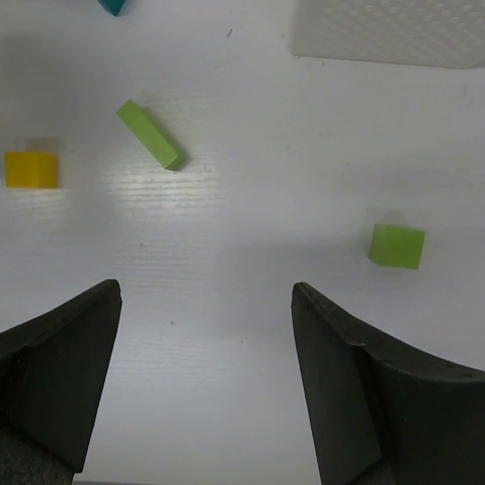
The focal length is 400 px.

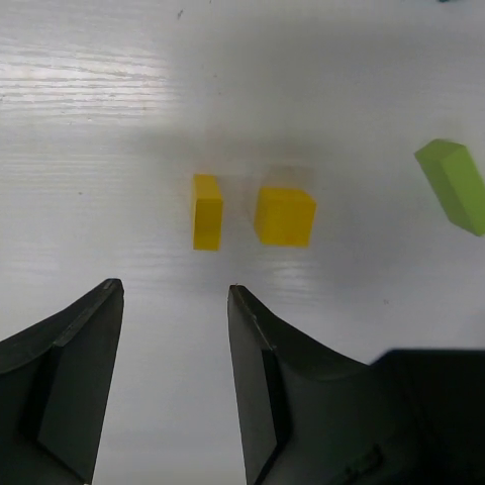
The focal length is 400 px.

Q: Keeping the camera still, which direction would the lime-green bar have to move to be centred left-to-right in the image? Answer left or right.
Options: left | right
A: left
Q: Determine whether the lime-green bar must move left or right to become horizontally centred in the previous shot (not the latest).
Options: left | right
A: right
